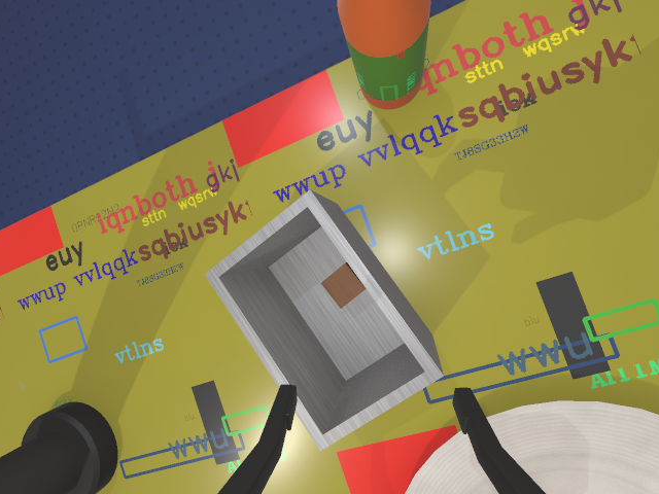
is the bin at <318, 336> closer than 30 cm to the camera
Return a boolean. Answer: True
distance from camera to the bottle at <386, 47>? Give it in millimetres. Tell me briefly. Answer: From where the picture was taken, the bottle at <386, 47> is about 152 mm away.
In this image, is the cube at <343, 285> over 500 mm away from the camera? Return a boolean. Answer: False
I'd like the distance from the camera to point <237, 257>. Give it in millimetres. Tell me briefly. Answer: From the lens, point <237, 257> is about 182 mm away.
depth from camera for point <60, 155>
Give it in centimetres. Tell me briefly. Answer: From the viewpoint of this photo, point <60, 155> is 129.4 cm away.
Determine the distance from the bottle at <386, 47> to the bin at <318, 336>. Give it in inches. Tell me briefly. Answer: Measured point to point, the bottle at <386, 47> and the bin at <318, 336> are 7.8 in apart.
